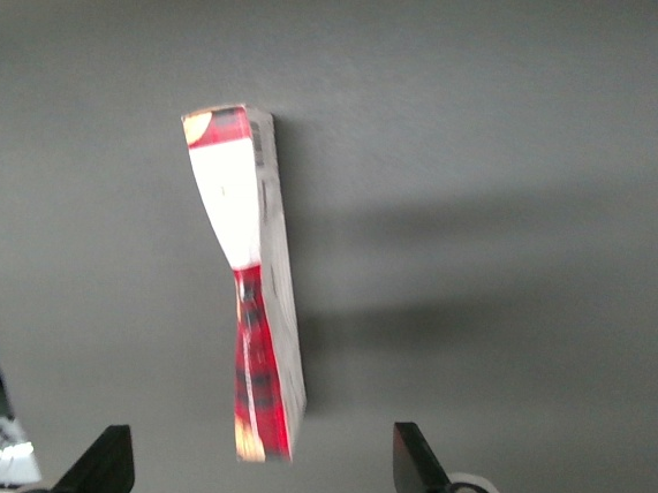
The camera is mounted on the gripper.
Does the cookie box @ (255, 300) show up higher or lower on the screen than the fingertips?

higher

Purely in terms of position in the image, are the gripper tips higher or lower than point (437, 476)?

higher

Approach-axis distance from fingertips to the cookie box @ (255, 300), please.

13.0 centimeters

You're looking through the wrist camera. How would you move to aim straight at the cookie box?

1.1 centimeters left, 2.0 centimeters up

